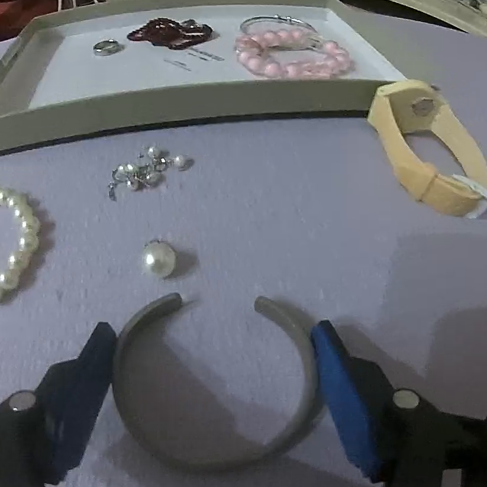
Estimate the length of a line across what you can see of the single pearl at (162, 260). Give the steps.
True span ≈ 1.5 cm
Endpoints: (146, 244), (173, 271)
Apparent span = sqrt((173 - 146)^2 + (271 - 244)^2) = 38 px
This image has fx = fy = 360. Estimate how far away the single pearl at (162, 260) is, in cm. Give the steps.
Depth = focal length * true span / apparent span = 360 * 1.5 / 38 = 14.2 cm
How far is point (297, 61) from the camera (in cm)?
23.0
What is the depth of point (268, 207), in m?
0.162
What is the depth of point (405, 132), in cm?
19.5
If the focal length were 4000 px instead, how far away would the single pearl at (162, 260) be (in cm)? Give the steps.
Depth = focal length * true span / apparent span = 4000 * 1.5 / 38 = 157.9 cm
